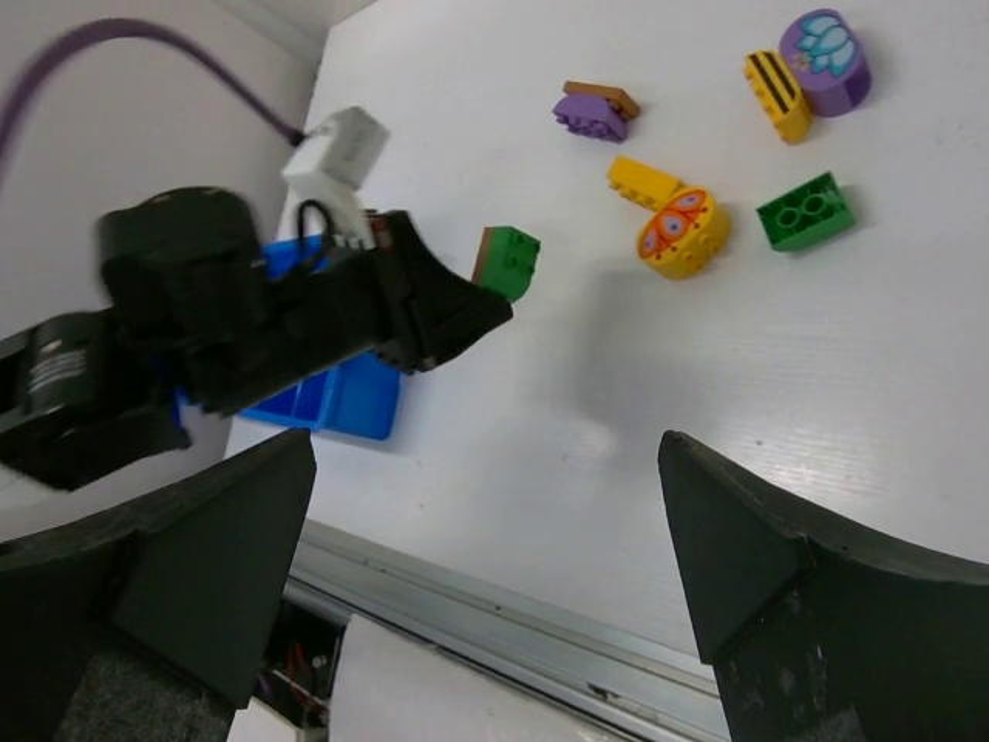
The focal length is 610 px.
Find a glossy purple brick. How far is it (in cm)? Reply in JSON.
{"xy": [822, 50], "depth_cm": 37.5}
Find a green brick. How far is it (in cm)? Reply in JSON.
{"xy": [805, 217], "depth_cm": 37.5}
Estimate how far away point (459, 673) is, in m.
0.48
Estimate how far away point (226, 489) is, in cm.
10.4
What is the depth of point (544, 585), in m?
0.45
